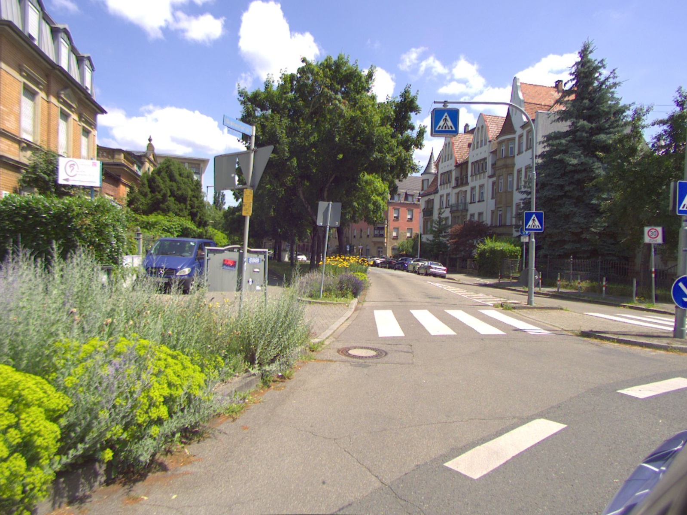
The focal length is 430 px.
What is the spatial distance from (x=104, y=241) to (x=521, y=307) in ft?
40.3

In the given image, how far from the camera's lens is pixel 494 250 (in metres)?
35.5

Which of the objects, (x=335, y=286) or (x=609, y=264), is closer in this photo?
(x=335, y=286)

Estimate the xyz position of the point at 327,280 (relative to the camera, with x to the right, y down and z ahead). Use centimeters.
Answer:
(-53, 73, 1391)

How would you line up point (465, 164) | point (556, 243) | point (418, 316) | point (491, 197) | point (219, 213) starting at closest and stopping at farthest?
point (418, 316)
point (556, 243)
point (491, 197)
point (219, 213)
point (465, 164)

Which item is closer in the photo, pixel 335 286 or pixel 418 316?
pixel 418 316

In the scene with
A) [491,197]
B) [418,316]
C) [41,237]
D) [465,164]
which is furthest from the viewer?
[465,164]

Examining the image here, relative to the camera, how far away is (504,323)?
9.64 meters

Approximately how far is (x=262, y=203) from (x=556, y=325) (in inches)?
907

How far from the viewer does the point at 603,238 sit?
84.4 feet

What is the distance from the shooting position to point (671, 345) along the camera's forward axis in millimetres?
7629

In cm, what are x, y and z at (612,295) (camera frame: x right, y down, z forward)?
(1201, 162, 2014)

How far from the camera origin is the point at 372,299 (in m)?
14.4

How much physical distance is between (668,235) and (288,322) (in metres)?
15.1

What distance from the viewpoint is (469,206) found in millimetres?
58593

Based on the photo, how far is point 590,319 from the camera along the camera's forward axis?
36.4ft

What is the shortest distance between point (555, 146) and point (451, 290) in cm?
1390

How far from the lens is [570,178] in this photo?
86.6 ft

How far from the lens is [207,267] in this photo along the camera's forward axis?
635 cm

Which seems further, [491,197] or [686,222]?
[491,197]

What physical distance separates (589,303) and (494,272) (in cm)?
1973

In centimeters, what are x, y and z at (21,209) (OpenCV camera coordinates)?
(-939, -136, 1173)

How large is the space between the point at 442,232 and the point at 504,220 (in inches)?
401
